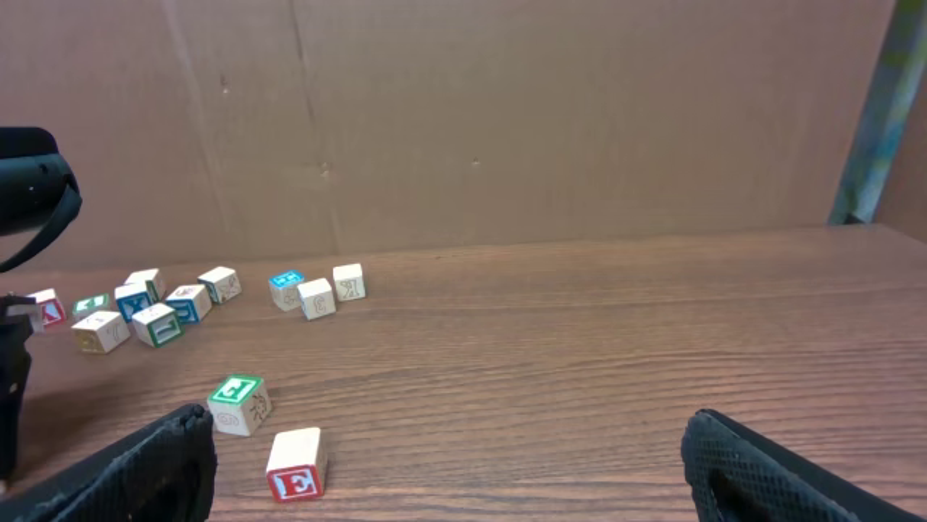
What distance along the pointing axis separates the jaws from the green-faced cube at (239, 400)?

19.3 cm

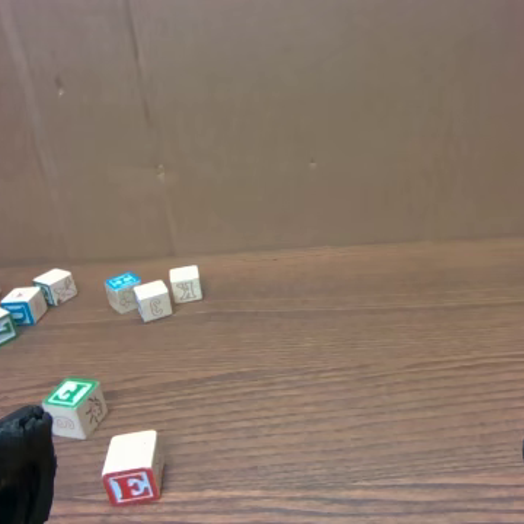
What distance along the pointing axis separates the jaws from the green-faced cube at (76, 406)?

18.9 cm

